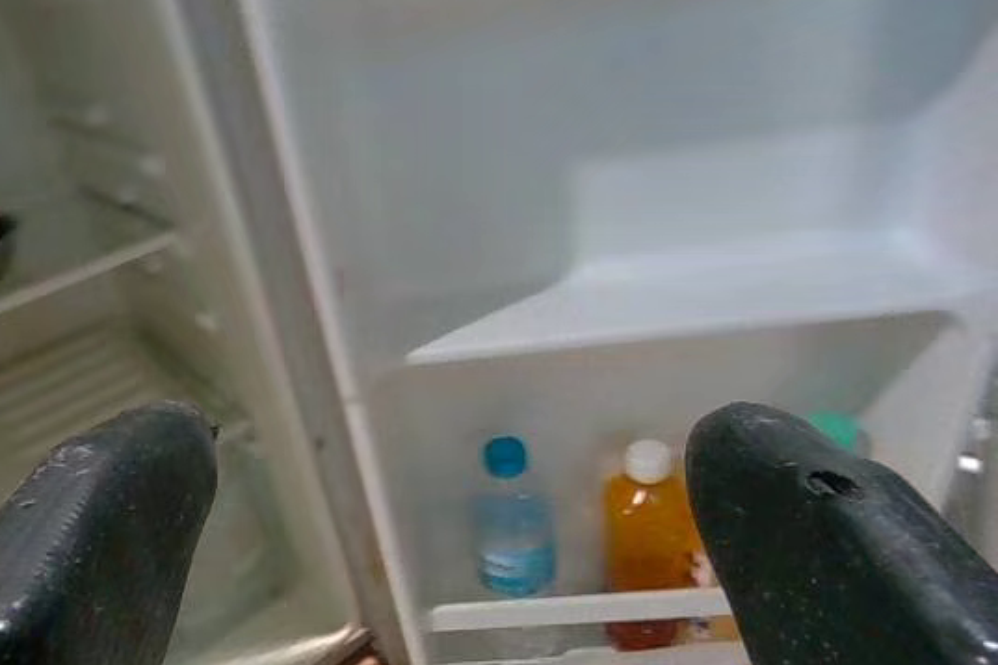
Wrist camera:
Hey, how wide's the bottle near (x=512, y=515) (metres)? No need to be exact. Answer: 0.06
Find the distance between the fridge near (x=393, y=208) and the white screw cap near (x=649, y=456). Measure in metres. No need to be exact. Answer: 0.24
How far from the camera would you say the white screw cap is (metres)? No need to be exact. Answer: 0.51
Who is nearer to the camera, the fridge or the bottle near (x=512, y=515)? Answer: fridge
